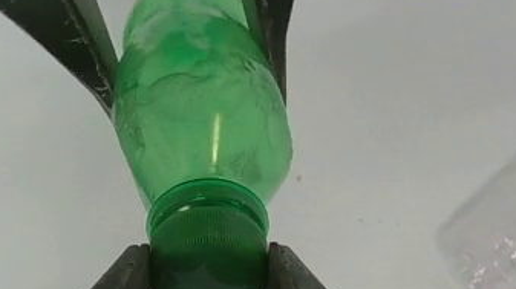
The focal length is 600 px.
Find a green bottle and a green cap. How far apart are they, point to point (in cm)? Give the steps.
Green bottle: at (201, 121), depth ~ 17.1 cm
Green cap: at (209, 233), depth ~ 14.1 cm
Gap across the image ~ 3.0 cm
Depth gap = 17.1 - 14.1 = 3.0 cm
Distance = sqrt(gap across the image**2 + depth gap**2) = sqrt(3.0**2 + 3.0**2) = 4.2 cm
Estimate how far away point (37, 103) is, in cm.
40.4
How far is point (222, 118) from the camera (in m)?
0.172
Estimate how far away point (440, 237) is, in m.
0.459
